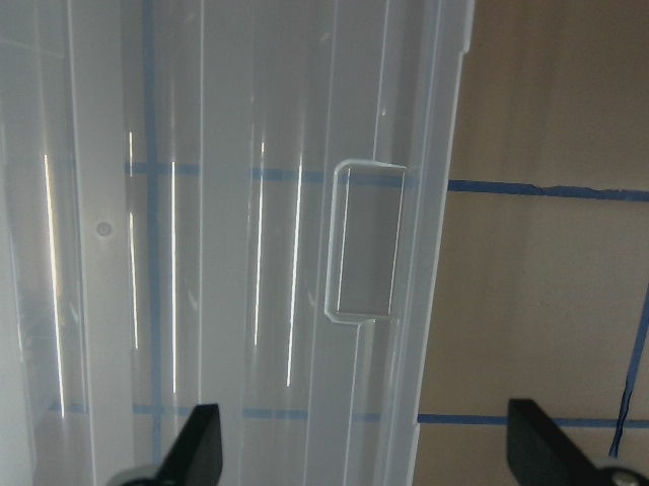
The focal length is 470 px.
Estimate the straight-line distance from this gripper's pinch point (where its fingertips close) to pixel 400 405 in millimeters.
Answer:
106

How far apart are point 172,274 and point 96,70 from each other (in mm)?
187

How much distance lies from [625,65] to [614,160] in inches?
3.21

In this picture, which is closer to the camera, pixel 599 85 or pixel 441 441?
pixel 599 85

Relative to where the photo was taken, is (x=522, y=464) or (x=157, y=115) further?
(x=157, y=115)

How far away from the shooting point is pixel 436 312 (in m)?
0.452

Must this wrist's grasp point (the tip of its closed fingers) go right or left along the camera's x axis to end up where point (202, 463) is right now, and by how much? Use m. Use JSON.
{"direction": "left", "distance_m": 0.045}

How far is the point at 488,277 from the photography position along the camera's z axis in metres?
0.445

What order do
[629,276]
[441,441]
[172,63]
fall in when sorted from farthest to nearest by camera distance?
1. [441,441]
2. [629,276]
3. [172,63]

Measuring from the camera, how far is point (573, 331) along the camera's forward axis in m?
0.461

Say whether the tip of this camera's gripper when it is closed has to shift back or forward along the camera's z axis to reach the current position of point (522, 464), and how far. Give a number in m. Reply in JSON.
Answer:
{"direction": "back", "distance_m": 0.025}

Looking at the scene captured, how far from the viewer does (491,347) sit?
46.2 centimetres

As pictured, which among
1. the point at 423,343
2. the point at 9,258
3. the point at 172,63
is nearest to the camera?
the point at 423,343

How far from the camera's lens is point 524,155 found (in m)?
0.418

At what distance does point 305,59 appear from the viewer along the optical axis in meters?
0.394

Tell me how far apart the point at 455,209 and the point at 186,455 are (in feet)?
1.170

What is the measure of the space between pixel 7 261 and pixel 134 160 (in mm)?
150

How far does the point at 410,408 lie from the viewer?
0.256m

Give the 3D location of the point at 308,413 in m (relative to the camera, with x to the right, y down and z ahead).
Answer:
(-0.022, 0.176, 0.475)

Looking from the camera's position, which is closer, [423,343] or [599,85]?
[423,343]

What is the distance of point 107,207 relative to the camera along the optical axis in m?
0.418

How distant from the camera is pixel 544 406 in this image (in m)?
0.480

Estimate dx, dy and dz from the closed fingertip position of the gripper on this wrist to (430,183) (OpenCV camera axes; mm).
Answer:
(39, -88, 74)

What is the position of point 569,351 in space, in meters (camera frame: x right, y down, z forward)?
(0.238, 0.112, 0.466)

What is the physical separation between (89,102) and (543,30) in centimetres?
38.8

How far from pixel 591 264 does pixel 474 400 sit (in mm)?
176

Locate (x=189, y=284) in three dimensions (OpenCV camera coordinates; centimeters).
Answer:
(-13.2, 4.1, 43.8)
